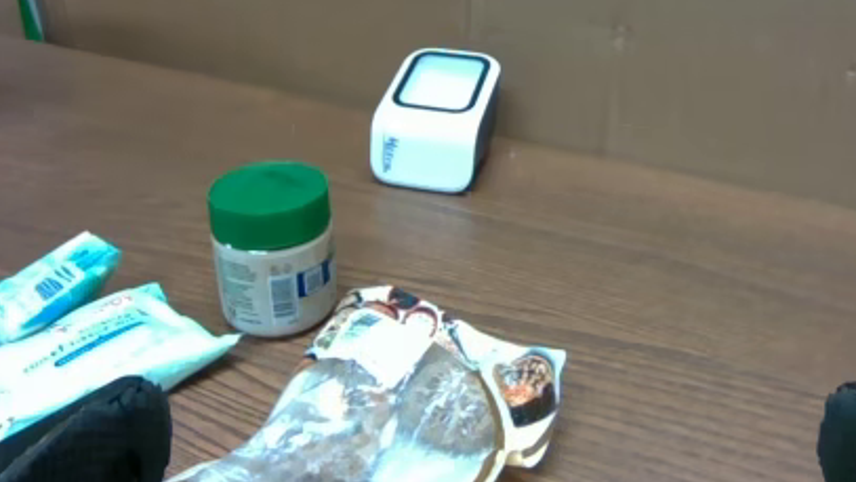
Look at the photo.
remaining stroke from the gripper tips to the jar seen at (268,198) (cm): 25.5
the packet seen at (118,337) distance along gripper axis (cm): 20.3
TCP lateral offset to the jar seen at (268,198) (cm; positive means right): -12.6
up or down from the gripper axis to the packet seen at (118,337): down
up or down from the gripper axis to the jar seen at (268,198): down
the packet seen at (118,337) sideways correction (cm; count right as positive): -19.4
